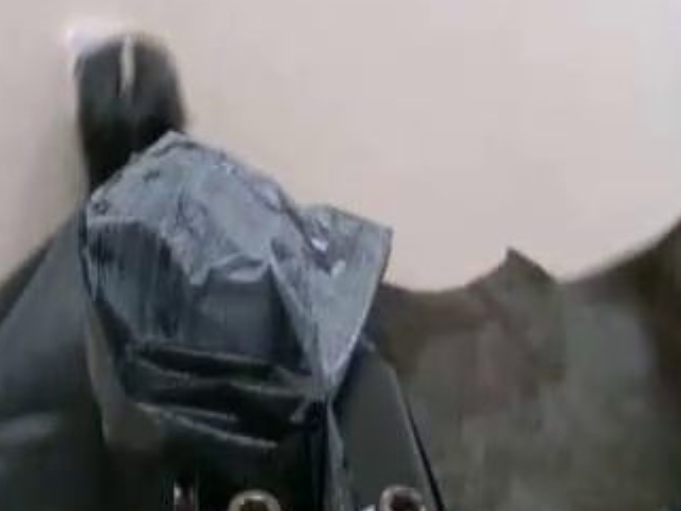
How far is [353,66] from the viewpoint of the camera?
582mm

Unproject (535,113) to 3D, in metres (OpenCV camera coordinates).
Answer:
(0.185, -0.102, 0.726)

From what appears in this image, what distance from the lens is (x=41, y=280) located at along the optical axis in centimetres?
31.5

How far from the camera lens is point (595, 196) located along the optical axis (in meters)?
0.772

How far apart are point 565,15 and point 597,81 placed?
6.6 centimetres

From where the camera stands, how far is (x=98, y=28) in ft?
1.449

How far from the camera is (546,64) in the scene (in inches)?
29.52

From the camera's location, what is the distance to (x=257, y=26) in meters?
0.526

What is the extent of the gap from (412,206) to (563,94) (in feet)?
0.806

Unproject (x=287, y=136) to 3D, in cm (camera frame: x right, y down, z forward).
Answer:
(-4.2, -6.6, 52.8)

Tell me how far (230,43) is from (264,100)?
4.0 centimetres

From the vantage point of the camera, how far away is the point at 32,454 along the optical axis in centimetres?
28.8

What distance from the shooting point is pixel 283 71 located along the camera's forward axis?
53.5 cm

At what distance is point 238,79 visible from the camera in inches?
19.96

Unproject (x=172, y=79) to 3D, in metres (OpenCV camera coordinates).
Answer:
(-0.108, -0.084, 0.438)
